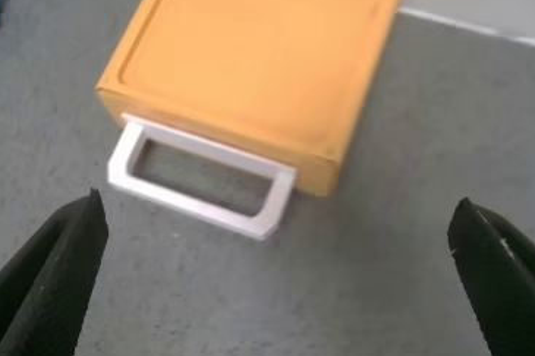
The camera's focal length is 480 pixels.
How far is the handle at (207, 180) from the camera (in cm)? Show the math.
Physical size ≈ 14.6 cm
Edge pixels: (115, 151), (285, 206)
Size in the image = √((285 − 115)² + (206 − 151)²) = 179 px
Depth = focal length × physical size ÷ size in the image = 480 × 14.6 ÷ 179 = 39.2 cm
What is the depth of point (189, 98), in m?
0.357
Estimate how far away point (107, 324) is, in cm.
39.3
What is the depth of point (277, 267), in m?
0.395
